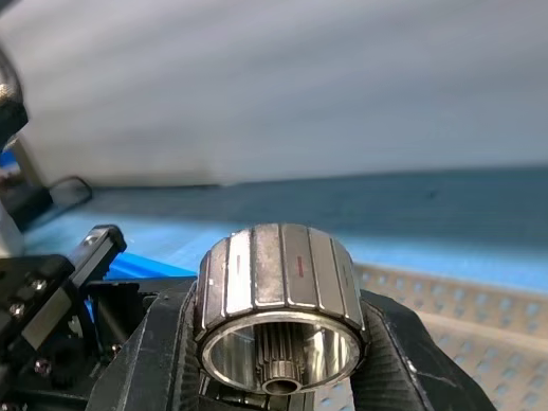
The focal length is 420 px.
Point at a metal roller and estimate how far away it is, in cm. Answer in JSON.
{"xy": [266, 354], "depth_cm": 9.2}
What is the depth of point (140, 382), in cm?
6.4
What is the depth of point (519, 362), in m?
0.258
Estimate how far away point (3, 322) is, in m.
0.112
